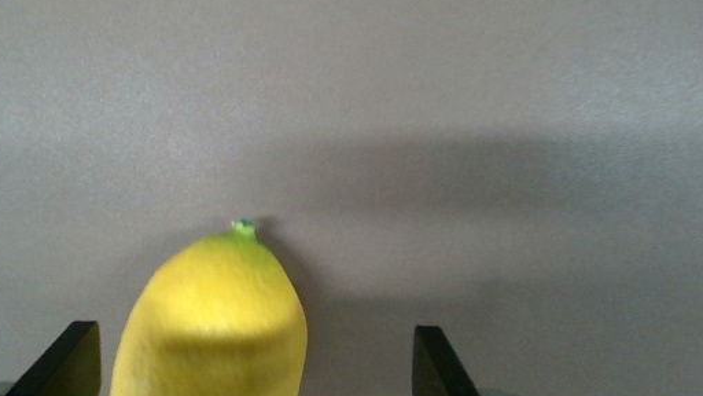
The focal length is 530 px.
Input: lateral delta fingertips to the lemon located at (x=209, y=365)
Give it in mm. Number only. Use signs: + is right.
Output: -14
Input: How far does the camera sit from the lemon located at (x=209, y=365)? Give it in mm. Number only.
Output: 159
